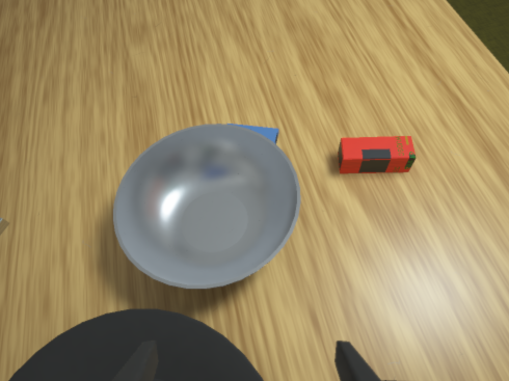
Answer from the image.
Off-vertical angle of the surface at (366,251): 90°
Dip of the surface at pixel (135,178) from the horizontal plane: 70°
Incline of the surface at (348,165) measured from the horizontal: 90°
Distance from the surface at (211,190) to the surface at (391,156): 184 mm
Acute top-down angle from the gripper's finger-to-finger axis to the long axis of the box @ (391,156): 3°
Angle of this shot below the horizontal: 58°
